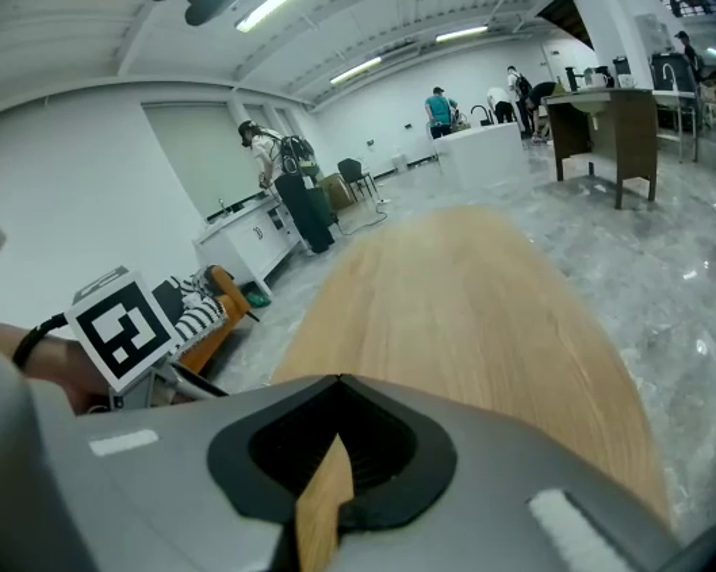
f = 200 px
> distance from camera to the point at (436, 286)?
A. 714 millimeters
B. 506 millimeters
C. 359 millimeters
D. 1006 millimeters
C
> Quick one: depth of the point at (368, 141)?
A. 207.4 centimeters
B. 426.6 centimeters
B
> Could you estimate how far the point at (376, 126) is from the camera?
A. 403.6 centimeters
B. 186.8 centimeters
A
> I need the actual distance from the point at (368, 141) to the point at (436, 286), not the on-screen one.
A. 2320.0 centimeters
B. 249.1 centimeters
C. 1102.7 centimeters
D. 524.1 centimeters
D
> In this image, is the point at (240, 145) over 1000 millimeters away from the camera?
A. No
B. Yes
B
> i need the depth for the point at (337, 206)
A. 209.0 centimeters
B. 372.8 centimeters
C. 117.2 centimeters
B
